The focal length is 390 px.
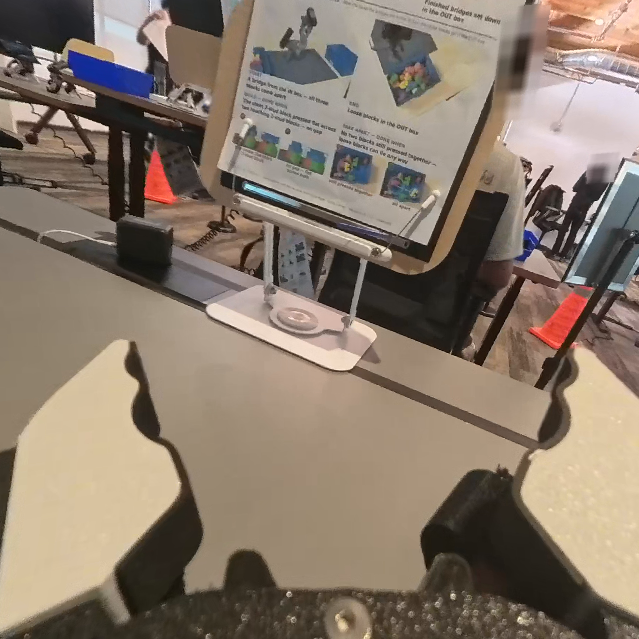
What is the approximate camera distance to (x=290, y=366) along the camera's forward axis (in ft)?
1.601

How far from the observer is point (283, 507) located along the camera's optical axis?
30.1 centimetres

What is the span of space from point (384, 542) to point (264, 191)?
1.355 ft

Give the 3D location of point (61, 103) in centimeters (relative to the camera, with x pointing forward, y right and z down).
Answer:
(217.9, -126.1, -104.9)

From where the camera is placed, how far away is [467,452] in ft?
1.344

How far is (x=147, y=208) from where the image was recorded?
11.656 feet

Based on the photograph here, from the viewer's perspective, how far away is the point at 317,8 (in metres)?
0.457

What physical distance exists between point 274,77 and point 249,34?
54mm

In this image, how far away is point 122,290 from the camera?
1.844 ft

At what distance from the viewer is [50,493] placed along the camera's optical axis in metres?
0.070

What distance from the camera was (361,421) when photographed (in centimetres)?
41.8

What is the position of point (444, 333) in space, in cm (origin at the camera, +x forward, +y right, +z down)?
(124.8, 42.0, 5.8)

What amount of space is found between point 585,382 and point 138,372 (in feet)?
0.400

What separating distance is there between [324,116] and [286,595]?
496mm

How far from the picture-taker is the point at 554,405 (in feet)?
0.285

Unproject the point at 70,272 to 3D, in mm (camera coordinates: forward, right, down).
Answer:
(574, -335, -56)
